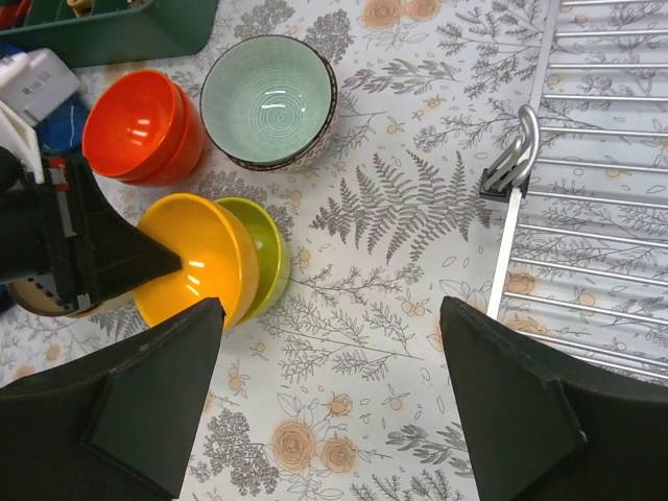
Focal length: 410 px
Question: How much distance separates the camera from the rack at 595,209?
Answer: 29.9 cm.

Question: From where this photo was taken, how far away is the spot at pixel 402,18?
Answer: 38.8 cm.

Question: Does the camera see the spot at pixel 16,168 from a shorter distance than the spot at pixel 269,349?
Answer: Yes.

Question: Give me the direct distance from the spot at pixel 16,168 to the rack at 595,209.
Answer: 38.7 cm.

